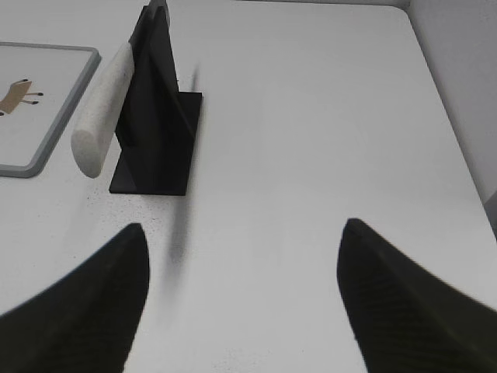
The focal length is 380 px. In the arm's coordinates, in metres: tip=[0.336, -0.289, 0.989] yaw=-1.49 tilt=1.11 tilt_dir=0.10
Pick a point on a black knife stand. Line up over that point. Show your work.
Black knife stand: pixel (154, 116)
Where the gripper would land: below the picture
Error right in the picture ≈ -0.087 m
Error up in the picture ≈ 0.221 m
Picture right, in the arm's axes = (cos(yaw), sin(yaw)) = (cos(-1.49), sin(-1.49)) = (0.081, -0.997)
Picture up, in the arm's axes = (-sin(yaw), cos(yaw)) = (0.997, 0.081)
Move = error right × picture right + error up × picture up = -0.087 × (0.081, -0.997) + 0.221 × (0.997, 0.081) = (0.213, 0.105) m
Goal = tip + move = (0.336, -0.289) + (0.213, 0.105) = (0.549, -0.184) m
Distance to move = √(0.213² + 0.105²) = 0.237 m
Lined up before moving (within 0.02 m)? 0.237 ≥ 0.02, so no
